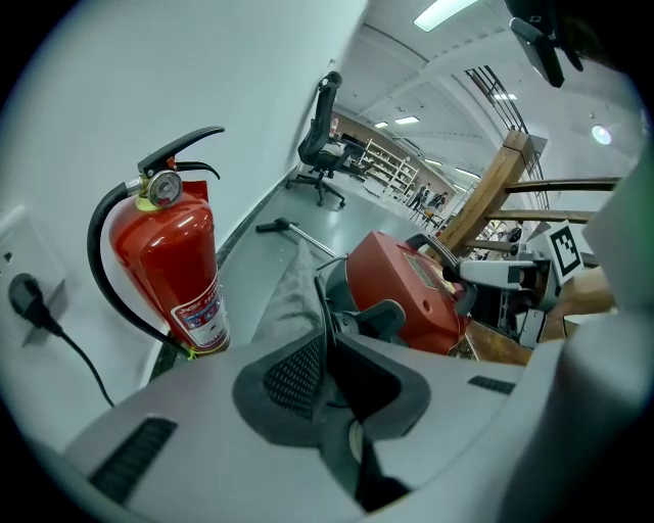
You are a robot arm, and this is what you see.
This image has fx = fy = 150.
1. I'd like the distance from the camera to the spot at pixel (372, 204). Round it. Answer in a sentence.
The estimated depth of the spot at pixel (372, 204) from the camera is 253 centimeters.
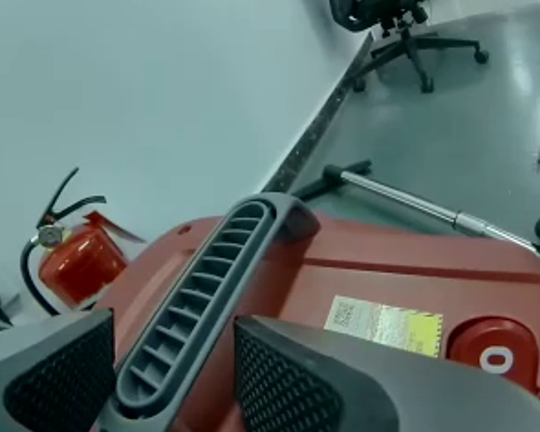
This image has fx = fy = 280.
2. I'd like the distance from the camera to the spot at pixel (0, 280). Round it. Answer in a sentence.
The estimated depth of the spot at pixel (0, 280) from the camera is 31 centimeters.
